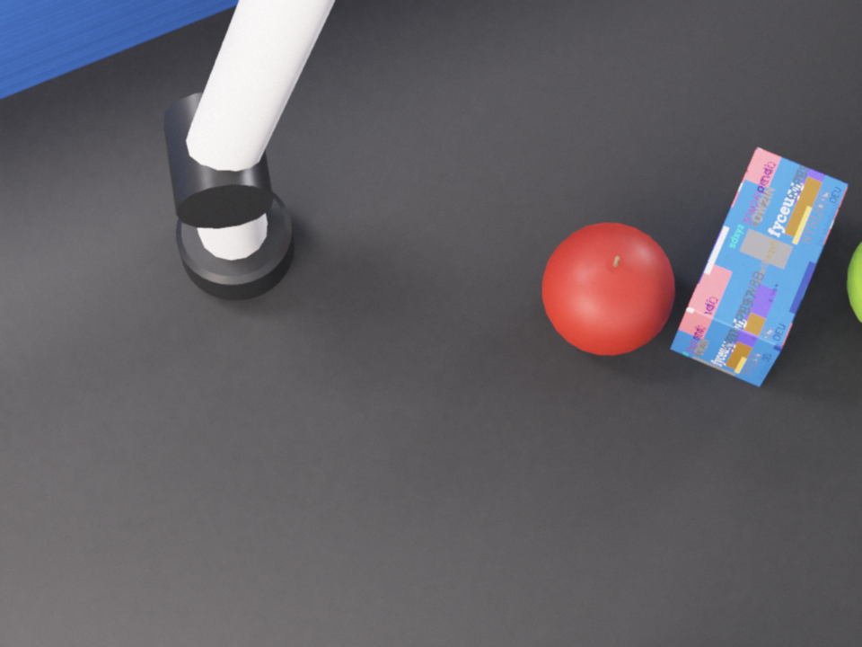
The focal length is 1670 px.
1. Where along the depth axis is the box at (760, 267), counting from the camera? [centimeters] Leave out the unit.
103.7
2. From the camera, how far is the spot at (60, 163)? [centimeters] Leave out the unit.
113.7
3. At what distance from the camera does the spot at (421, 396) appear? [centimeters] Leave out the unit.
107.9
4. How far away from the viewer does the spot at (758, 350) sit? [centimeters] Leave out the unit.
103.7
5. How far does the spot at (806, 19) lie from the point of view of this shot? [centimeters] Leave out the unit.
118.7
